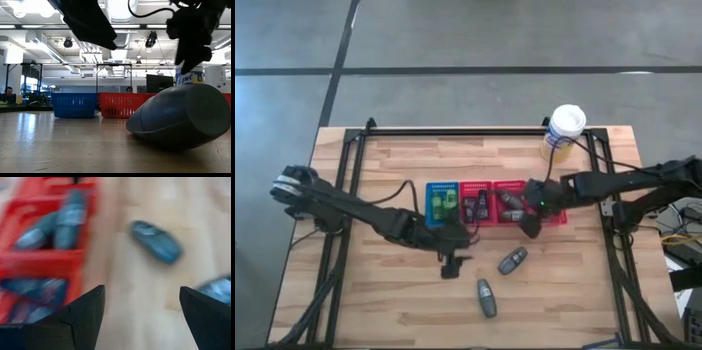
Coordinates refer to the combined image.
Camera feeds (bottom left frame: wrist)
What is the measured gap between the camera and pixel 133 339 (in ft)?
0.72

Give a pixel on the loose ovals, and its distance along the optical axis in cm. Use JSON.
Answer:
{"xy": [156, 241], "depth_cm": 24.2}

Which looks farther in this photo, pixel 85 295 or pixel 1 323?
pixel 1 323

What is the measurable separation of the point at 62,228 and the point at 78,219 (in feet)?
0.09

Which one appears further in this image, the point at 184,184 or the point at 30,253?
the point at 184,184

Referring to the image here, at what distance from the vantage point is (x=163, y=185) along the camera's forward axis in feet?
1.15

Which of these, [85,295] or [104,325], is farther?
[104,325]

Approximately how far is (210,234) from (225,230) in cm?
3.2

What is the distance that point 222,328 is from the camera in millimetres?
62

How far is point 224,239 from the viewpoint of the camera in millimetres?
275

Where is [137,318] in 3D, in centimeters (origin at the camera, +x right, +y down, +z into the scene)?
(3.4, 8.3, 23.3)

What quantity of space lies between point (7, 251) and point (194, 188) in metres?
0.38

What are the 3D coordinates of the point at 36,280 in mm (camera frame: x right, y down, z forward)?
(-124, 26, 255)

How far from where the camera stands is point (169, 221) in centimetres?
30.6

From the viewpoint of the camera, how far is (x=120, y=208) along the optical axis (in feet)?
1.10

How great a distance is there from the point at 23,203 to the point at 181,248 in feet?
0.94

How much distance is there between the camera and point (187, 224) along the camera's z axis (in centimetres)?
29.8

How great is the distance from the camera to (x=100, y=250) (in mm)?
293
